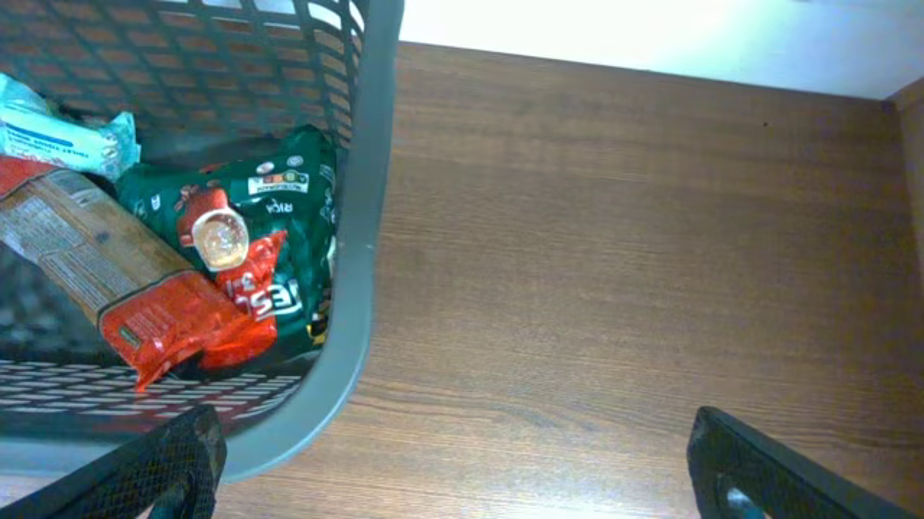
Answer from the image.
Relative to the jaws, the side-to-side position of the basket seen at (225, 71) is 192 mm to the left.
For the fingertips to be even with the basket, the arm must advance 336 mm.
The up/down offset of the basket from the tool axis, in the gripper's frame, is 53 mm up.
